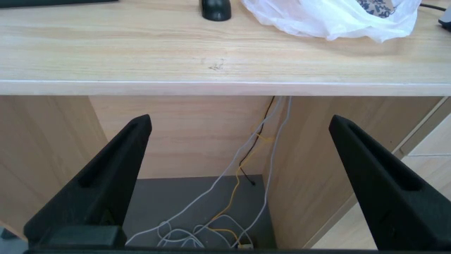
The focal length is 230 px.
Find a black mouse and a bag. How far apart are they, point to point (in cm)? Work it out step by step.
Black mouse: at (218, 14), depth ≈ 37.8 cm
Bag: at (329, 20), depth ≈ 31.6 cm
Difference across the image ≈ 16.0 cm
Depth difference = 37.8 - 31.6 = 6.2 cm
Distance = √(difference across the image² + depth difference²) = √(16.0² + 6.2²) = 17.2 cm
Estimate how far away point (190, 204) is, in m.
1.13
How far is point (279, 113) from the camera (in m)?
0.93
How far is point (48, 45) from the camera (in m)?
0.30
